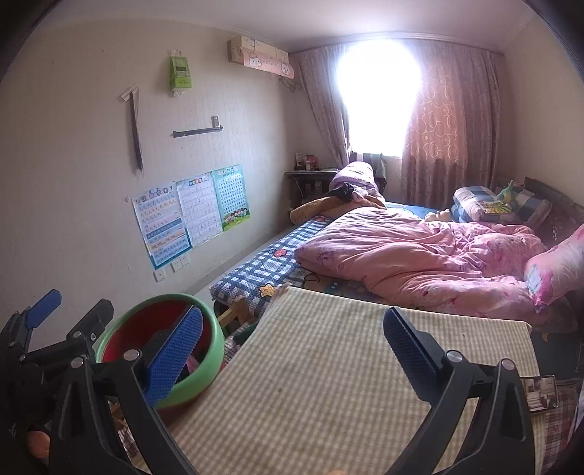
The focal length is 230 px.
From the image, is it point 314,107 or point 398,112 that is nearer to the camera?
point 398,112

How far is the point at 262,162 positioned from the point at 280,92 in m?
1.026

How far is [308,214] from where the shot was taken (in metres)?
1.836

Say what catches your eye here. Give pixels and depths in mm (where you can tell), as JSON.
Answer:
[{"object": "blue checked sheet", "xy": [256, 274], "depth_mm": 1123}, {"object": "phone", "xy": [540, 393]}, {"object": "mat", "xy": [329, 384], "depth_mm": 261}, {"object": "pink quilt", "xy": [420, 255], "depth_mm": 861}, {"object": "bin", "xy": [215, 351], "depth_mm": 282}]

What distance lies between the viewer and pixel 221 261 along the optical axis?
2.065 m

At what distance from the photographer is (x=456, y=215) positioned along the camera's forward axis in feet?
5.009

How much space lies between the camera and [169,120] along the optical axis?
1.310 meters

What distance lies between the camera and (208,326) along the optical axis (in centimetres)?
33.8

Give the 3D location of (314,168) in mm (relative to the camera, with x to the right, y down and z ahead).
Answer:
(295, -1049, 2875)

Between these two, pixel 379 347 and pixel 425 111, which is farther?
pixel 425 111

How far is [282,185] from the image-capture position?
2742 mm

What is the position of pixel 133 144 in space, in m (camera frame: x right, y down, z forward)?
(-1.081, -0.699, 1.124)

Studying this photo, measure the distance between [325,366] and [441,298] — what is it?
602mm

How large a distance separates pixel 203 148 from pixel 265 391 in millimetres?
1873

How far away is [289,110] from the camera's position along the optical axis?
8.511 feet

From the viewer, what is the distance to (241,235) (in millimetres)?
2252

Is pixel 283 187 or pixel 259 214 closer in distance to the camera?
pixel 259 214

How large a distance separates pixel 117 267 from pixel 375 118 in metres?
2.944
